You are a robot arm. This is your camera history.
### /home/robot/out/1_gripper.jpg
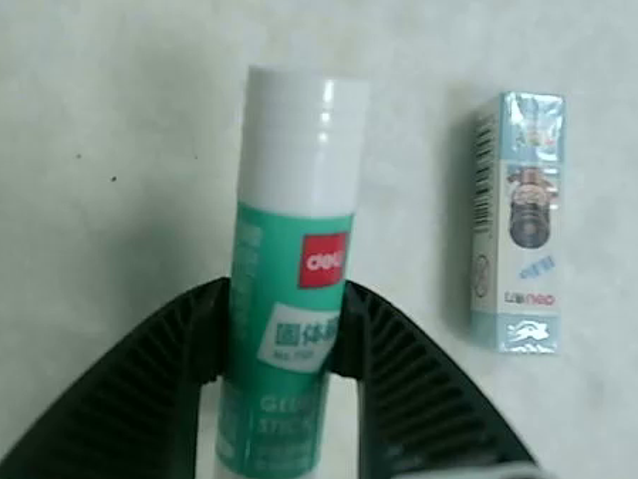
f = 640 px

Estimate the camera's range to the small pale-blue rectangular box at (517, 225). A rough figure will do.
0.14 m
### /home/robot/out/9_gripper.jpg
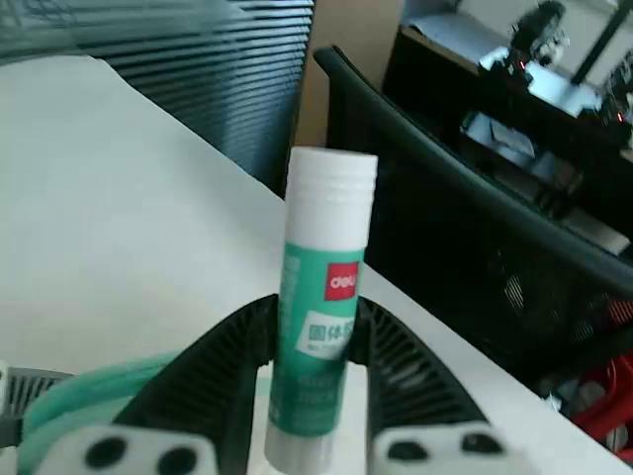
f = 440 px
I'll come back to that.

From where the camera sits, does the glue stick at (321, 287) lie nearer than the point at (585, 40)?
Yes
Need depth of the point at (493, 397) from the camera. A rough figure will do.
0.49 m
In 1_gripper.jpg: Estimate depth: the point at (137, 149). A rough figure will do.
0.15 m
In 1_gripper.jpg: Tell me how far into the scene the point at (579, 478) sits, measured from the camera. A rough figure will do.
0.16 m
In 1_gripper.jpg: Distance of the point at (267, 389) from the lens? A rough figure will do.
0.12 m
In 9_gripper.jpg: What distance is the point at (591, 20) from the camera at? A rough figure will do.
1.73 m
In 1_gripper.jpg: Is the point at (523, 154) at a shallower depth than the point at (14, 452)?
No
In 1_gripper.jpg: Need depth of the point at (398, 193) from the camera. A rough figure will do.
0.16 m
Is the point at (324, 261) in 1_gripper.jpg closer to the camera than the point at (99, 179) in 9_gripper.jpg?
Yes
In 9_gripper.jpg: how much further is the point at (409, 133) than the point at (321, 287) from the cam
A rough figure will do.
0.36 m
